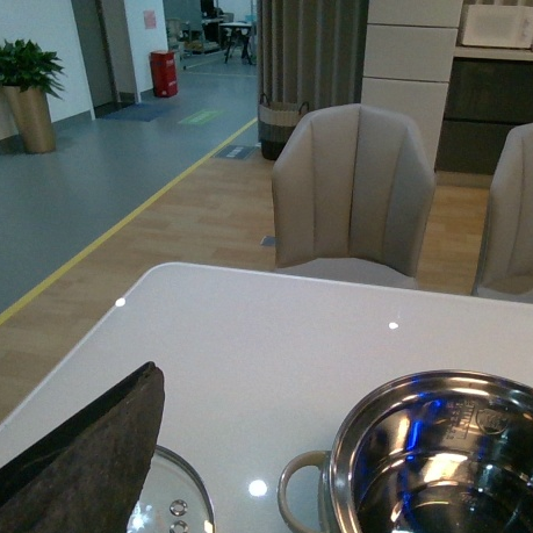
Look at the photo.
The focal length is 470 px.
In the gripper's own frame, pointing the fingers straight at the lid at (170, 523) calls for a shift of 140 mm to the left and 341 mm down.
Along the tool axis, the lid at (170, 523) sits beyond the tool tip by 187 mm.
